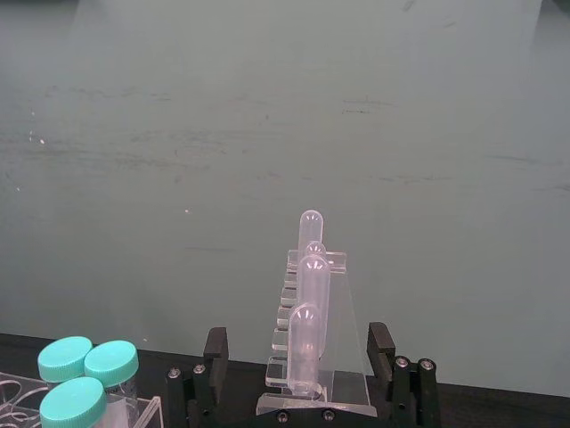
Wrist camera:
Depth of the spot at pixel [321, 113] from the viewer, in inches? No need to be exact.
26 inches
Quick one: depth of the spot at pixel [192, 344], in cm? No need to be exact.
88 centimetres
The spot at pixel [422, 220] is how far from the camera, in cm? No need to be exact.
69 centimetres
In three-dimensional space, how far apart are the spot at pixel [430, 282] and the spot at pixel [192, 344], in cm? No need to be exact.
58 centimetres
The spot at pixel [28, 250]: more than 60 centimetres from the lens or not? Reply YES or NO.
YES
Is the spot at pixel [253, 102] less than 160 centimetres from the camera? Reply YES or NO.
YES
